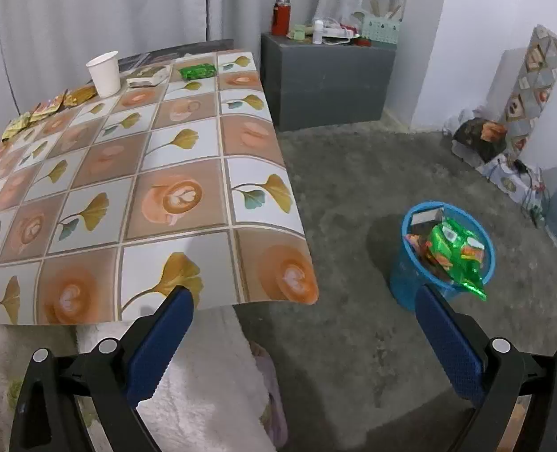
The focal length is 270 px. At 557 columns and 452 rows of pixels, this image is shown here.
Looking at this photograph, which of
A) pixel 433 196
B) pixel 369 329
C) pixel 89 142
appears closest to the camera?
pixel 89 142

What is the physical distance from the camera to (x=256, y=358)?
0.52 meters

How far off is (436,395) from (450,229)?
0.41 m

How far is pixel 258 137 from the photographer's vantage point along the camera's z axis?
317 millimetres

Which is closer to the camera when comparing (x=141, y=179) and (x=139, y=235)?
(x=139, y=235)

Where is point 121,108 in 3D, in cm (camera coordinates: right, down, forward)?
(-27.5, -19.6, 38.2)

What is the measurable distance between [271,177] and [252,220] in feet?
0.22

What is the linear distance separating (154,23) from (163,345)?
4.266 ft

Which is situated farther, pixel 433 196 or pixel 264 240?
pixel 433 196

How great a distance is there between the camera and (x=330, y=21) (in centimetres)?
99.8

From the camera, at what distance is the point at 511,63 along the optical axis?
86.4cm

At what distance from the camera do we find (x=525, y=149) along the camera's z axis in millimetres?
919

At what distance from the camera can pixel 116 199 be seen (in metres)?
0.24

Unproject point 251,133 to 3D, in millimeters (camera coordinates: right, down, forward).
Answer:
(-33, -110, 315)

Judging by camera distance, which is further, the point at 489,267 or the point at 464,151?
the point at 464,151

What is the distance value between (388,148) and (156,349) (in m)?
1.20

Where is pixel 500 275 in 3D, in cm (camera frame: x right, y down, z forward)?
(72.3, 17.8, 67.3)

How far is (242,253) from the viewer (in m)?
0.20

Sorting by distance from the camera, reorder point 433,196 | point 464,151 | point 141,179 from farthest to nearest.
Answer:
1. point 464,151
2. point 433,196
3. point 141,179

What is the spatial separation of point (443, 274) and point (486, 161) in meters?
0.84

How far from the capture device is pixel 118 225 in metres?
0.22

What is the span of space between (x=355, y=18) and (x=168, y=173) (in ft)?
3.88

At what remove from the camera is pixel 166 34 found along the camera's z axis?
914mm
